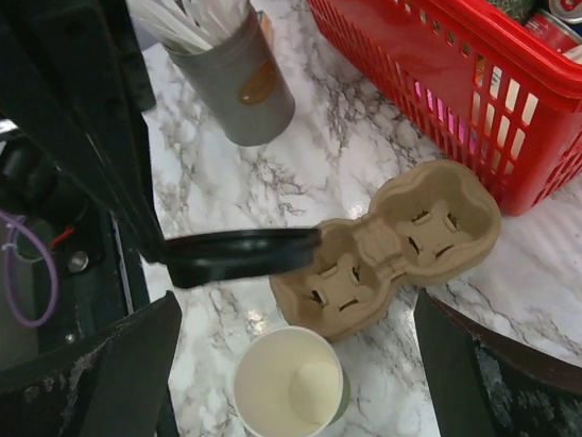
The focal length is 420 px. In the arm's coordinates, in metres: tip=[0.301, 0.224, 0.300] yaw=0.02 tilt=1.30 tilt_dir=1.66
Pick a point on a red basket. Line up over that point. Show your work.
Red basket: at (422, 48)
Spot straight below the gripper: (378, 389)
Gap right in the picture ≈ 0.071 m
Gap up in the picture ≈ 0.245 m
Picture right, in the arm's axes = (cos(yaw), sin(yaw)) = (cos(0.02), sin(0.02)) = (1.000, 0.020)
Picture up, in the arm's axes = (-sin(yaw), cos(yaw)) = (-0.020, 1.000)
Move = gap right × picture right + gap up × picture up = 0.071 × (1.000, 0.020) + 0.245 × (-0.020, 1.000) = (0.066, 0.246) m
Goal = tip + move = (0.301, 0.224) + (0.066, 0.246) = (0.367, 0.470) m
Length of the move = √(0.066² + 0.246²) = 0.255 m
Lined up to begin with (within 0.02 m)? 0.255 ≥ 0.02, so no
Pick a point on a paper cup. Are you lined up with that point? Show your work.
Paper cup: at (292, 389)
Spot straight below the gripper: (378, 389)
Gap right in the picture ≈ -0.088 m
Gap up in the picture ≈ 0.004 m
Picture right, in the arm's axes = (cos(yaw), sin(yaw)) = (cos(0.02), sin(0.02)) = (1.000, 0.020)
Picture up, in the arm's axes = (-sin(yaw), cos(yaw)) = (-0.020, 1.000)
Move = gap right × picture right + gap up × picture up = -0.088 × (1.000, 0.020) + 0.004 × (-0.020, 1.000) = (-0.088, 0.002) m
Goal = tip + move = (0.301, 0.224) + (-0.088, 0.002) = (0.213, 0.226) m
Length of the move = √((-0.088)² + 0.002²) = 0.088 m
Lined up (within 0.02 m)? 0.088 ≥ 0.02, so no
